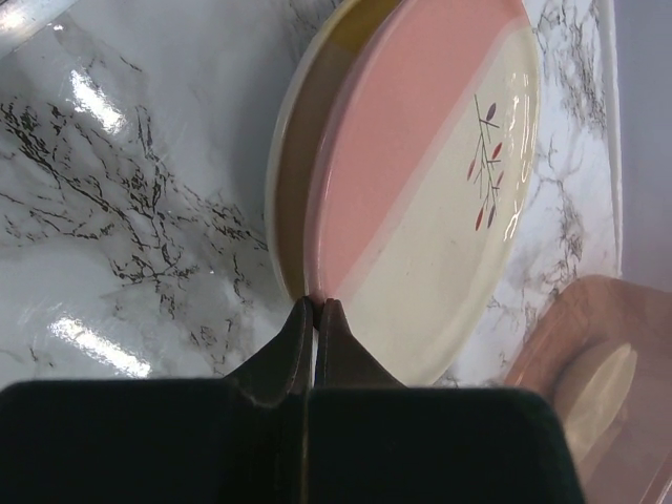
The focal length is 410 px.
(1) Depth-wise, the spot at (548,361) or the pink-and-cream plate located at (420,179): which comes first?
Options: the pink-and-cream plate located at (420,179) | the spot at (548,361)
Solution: the pink-and-cream plate located at (420,179)
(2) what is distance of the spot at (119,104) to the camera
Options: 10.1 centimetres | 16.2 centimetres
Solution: 16.2 centimetres
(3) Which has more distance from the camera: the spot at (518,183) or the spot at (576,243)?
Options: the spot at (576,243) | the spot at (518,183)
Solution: the spot at (576,243)
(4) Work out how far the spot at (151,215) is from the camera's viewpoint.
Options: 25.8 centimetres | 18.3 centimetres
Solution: 18.3 centimetres
